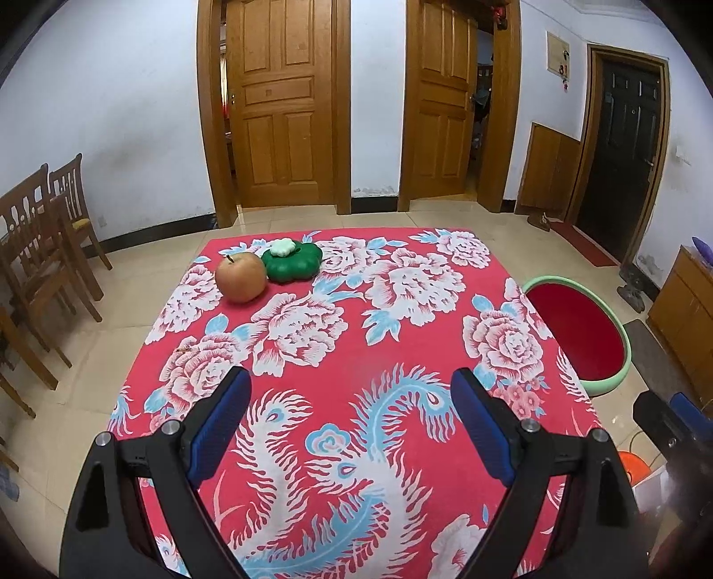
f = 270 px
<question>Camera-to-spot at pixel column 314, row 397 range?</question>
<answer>24.9 centimetres</answer>
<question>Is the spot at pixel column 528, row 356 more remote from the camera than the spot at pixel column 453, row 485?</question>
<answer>yes</answer>
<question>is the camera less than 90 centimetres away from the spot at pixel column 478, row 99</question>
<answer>no</answer>
